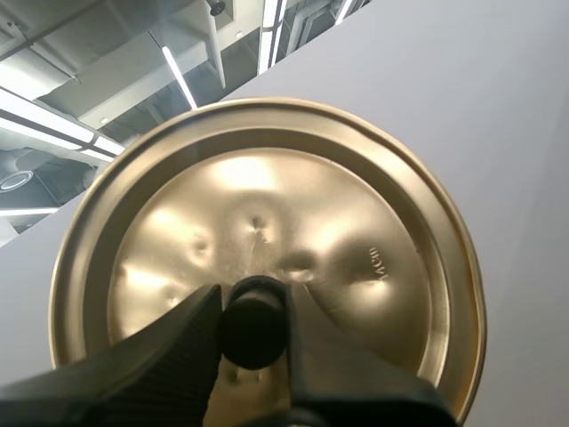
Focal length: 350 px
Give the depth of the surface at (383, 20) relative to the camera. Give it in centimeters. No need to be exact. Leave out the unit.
50
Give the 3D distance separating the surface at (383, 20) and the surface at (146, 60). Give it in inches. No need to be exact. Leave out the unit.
65
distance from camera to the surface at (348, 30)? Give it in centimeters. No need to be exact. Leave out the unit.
49
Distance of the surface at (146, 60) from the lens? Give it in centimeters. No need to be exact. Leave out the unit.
181
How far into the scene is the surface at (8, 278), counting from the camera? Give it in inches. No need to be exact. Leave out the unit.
15
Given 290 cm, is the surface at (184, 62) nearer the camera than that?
yes
